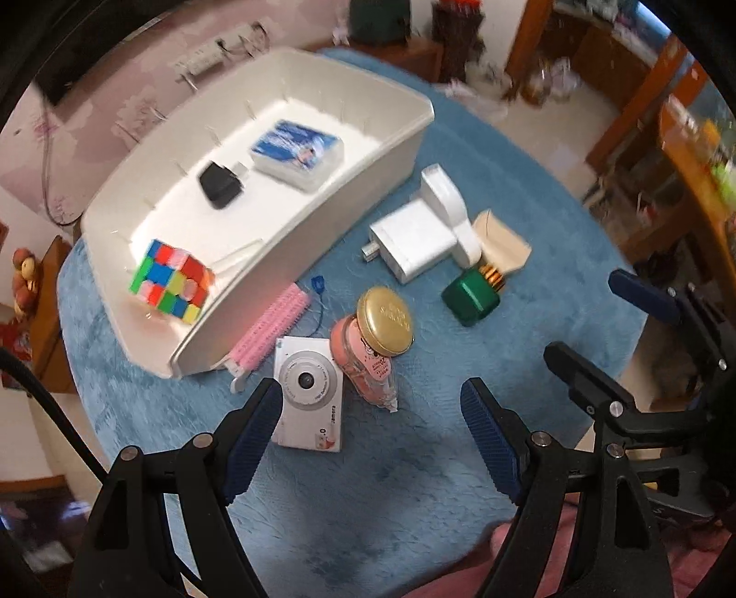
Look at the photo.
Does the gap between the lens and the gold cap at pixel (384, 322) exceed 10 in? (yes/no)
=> no
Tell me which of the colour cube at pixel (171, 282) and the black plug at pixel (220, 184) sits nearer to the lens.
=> The colour cube, I think.
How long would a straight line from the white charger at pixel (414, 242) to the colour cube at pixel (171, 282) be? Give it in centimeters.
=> Somewhere around 20.1 cm.
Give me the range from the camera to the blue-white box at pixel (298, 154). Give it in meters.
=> 0.238 m from the camera.
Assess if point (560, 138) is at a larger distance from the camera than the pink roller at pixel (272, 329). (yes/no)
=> yes
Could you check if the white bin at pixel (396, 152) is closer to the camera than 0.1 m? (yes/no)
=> no
